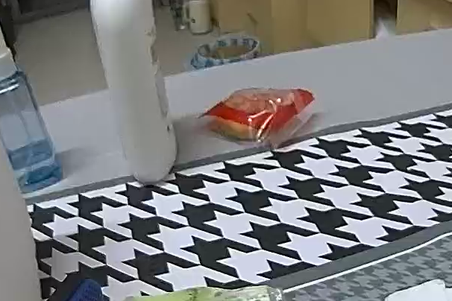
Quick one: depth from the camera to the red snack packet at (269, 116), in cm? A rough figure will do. Its depth is about 34 cm.
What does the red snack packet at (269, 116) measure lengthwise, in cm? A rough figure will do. close to 8 cm
